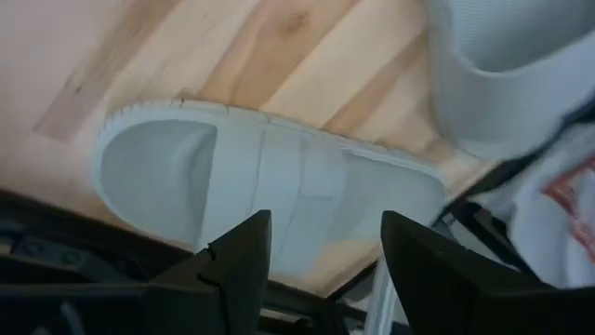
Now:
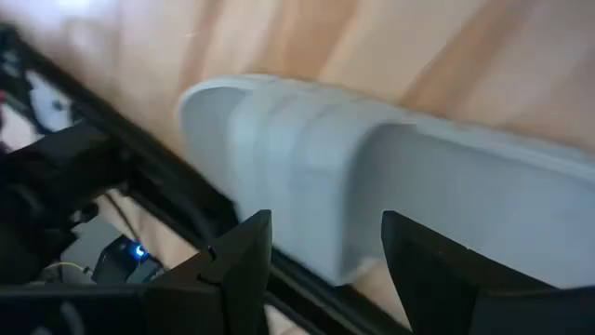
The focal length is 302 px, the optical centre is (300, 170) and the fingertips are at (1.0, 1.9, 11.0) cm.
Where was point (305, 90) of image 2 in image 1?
[269, 124]
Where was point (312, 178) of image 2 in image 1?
[313, 203]
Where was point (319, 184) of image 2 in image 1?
[319, 208]
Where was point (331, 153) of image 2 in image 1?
[326, 181]
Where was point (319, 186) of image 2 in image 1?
[319, 209]
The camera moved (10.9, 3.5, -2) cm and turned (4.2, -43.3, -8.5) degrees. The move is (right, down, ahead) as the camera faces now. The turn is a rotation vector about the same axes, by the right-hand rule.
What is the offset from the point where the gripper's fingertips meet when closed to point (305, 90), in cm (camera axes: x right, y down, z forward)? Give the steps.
In image 1: (269, 124)
Lens distortion: small
Without the rotation = (269, 124) rotated by (-4.2, 43.3, 8.5) degrees = (538, 154)
Disparity in x = 538 - 305 = 233 px
Pixels from centre = 538 - 300 = 238 px
Depth = (focal length · move right - pixels from centre · move ahead) / disparity = (302 · 10.9 - 238 · (-2)) / 233 = (3291.8 - (-476)) / 233 = 3767.8 / 233 = 16.2 cm
Right of the camera = (x - centre x) · depth / focal length = (305 - 300) · 16.2 / 302 = 0.3 cm
Down from the camera = (y - centre y) · depth / focal length = (90 - 170) · 16.2 / 302 = -4.3 cm
From the fingertips = (right, down, depth) - fingertips = (0.3, -4.3, 16.2) - (1.0, 1.9, 11.0) = (-0.7, -6.2, 5.2) cm
Between the fingers? no
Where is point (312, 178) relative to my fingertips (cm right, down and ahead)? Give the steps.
In image 1: (313, 203)
Lens distortion: small
Without the rotation = (313, 203) rotated by (-4.2, 43.3, 8.5) degrees = (600, 271)
Disparity in x = 600 - 312 = 288 px
Pixels from centre = 600 - 300 = 300 px
Depth = (focal length · move right - pixels from centre · move ahead) / disparity = (302 · 10.9 - 300 · (-2)) / 288 = (3291.8 - (-600)) / 288 = 3891.8 / 288 = 13.5 cm
Right of the camera = (x - centre x) · depth / focal length = (312 - 300) · 13.5 / 302 = 0.5 cm
Down from the camera = (y - centre y) · depth / focal length = (178 - 170) · 13.5 / 302 = 0.4 cm
From the fingertips = (right, down, depth) - fingertips = (0.5, 0.4, 13.5) - (1.0, 1.9, 11.0) = (-0.5, -1.5, 2.5) cm
Between the fingers? no
